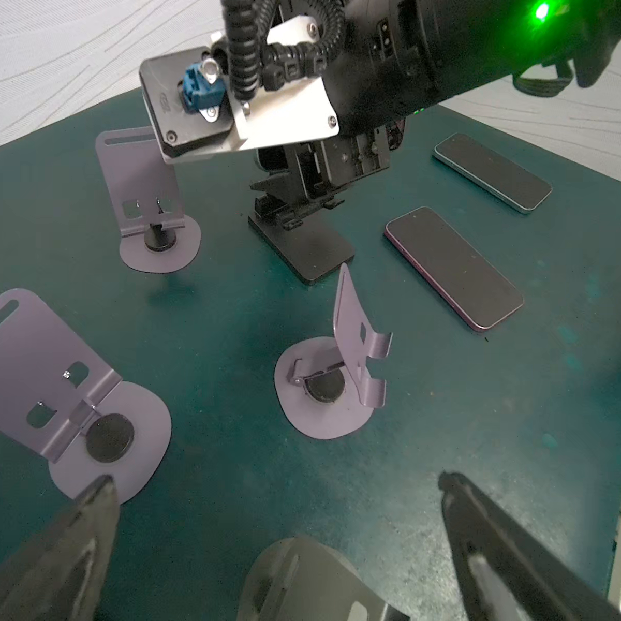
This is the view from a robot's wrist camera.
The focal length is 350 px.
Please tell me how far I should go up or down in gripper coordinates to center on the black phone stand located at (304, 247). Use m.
Move 0.034 m down.

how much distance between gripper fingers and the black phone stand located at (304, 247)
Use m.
Something like 0.298 m.

